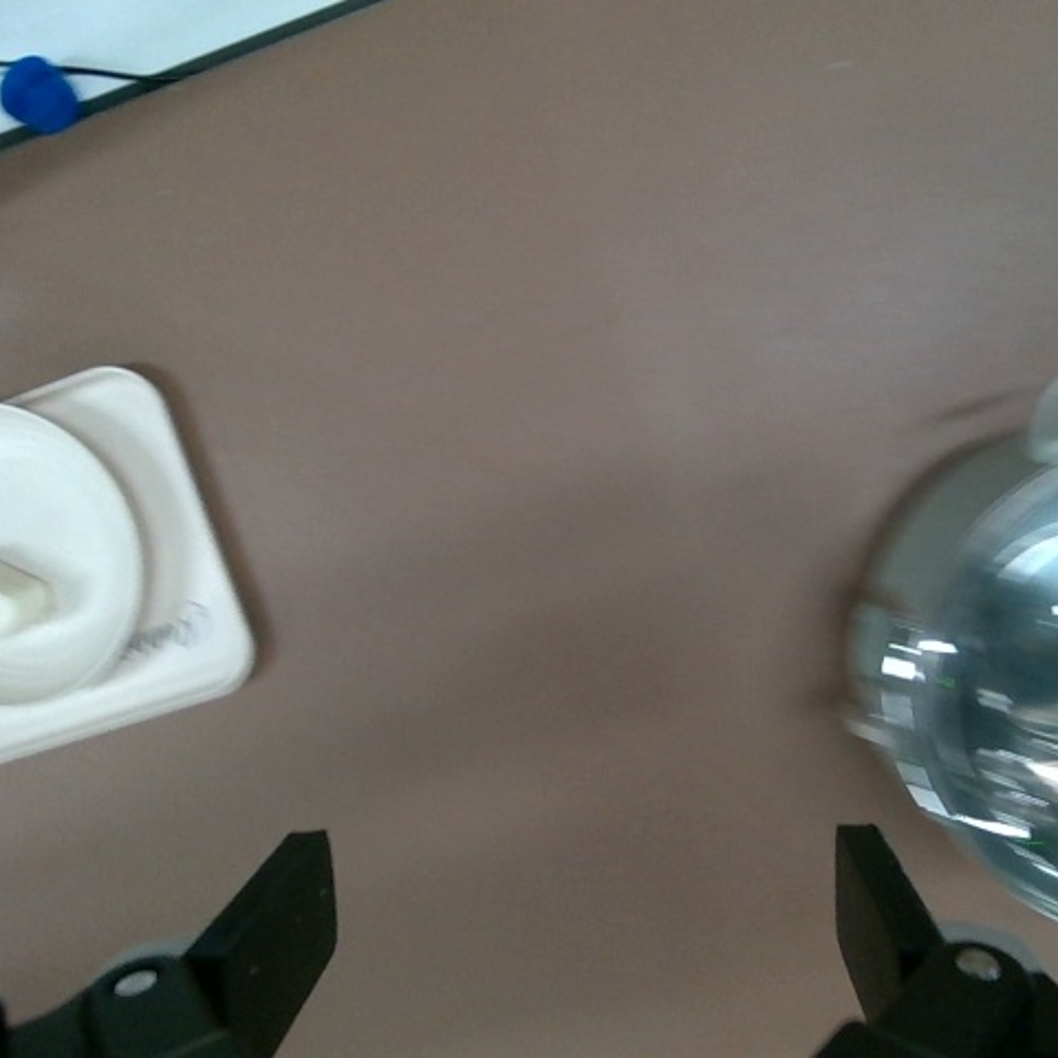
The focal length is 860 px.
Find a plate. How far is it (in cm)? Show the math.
Pixel: (23, 494)
Edges: (38, 417), (38, 699)
Apparent size = 699 − 417 = 282 px
Actual size ≈ 18.8 cm
Distance from the camera = focal length × actual size / apparent size = 860 × 18.8 / 282 = 57.3 cm
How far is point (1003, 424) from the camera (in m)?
0.49
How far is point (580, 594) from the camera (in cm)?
52.9
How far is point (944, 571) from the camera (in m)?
0.40
